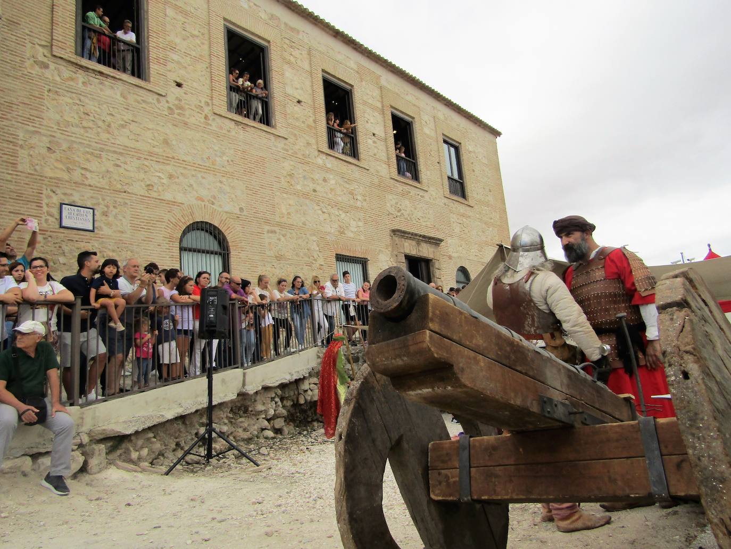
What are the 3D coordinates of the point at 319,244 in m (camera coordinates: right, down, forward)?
(-1.13, -0.73, 12.38)

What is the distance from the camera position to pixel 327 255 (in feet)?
41.1

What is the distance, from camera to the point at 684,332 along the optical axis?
4.13 ft

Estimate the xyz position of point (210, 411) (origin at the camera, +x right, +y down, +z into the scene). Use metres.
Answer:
(-1.88, 1.65, 6.11)

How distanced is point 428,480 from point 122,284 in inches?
227

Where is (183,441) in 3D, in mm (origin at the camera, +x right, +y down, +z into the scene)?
(-2361, 2171, 6559)

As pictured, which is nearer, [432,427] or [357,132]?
[432,427]

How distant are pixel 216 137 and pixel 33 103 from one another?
11.0ft

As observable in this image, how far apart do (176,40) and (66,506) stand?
9.35m

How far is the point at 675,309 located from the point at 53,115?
9.88 metres

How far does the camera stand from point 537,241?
361cm

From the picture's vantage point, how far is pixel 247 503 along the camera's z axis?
15.7ft

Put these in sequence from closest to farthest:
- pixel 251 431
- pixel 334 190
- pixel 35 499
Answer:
1. pixel 35 499
2. pixel 251 431
3. pixel 334 190

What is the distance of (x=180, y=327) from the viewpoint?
6.70 metres

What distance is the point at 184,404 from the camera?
6.50 metres

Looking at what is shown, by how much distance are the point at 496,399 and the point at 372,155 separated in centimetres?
1395

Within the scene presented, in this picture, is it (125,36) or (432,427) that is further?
(125,36)

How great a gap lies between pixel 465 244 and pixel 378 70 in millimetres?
6411

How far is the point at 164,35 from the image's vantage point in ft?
34.3

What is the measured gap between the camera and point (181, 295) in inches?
281

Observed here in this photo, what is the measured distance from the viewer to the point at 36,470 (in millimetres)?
5004

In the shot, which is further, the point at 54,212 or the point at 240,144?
the point at 240,144

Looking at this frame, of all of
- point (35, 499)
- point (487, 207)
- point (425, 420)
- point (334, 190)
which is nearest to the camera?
point (425, 420)
